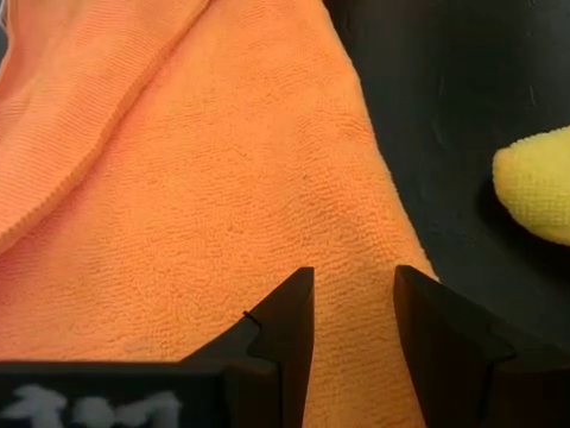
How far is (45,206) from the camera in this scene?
0.15 meters

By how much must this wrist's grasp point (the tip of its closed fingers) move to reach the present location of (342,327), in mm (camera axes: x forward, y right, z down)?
(6, -2, 15)

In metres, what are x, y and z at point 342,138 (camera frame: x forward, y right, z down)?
(0.147, 0.022, -0.029)

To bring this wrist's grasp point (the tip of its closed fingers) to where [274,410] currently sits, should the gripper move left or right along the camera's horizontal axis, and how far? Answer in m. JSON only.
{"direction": "left", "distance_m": 0.021}

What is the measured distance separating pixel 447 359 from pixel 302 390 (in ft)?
0.10

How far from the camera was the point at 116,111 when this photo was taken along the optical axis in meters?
0.18

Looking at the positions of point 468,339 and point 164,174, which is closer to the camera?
point 468,339

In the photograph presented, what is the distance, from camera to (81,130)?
0.554ft

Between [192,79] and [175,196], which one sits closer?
[175,196]

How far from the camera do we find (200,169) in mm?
158

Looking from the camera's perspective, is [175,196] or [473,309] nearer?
[473,309]

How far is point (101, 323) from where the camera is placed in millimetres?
131

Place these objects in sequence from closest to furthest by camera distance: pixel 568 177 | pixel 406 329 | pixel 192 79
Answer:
pixel 406 329
pixel 568 177
pixel 192 79

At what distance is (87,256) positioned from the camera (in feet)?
0.48

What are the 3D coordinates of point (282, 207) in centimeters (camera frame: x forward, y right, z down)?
(14.1, -0.1, -0.2)

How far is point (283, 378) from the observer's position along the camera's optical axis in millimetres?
61

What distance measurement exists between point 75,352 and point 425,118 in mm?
157

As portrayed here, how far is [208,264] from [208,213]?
0.02m

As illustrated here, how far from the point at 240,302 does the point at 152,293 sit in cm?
3.1

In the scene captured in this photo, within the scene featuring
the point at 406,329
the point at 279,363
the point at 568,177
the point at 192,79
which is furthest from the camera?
the point at 192,79

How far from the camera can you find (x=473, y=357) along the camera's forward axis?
6.0 cm

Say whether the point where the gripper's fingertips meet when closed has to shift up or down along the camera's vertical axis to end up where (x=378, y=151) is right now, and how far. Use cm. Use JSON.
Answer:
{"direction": "up", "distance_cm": 4.3}

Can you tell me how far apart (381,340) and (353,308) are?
12 millimetres

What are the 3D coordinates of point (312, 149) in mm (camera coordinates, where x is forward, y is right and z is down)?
(148, 11, -25)

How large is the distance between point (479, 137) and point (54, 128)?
0.18 metres

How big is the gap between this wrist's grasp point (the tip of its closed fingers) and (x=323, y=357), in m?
0.02

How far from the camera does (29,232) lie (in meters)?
0.15
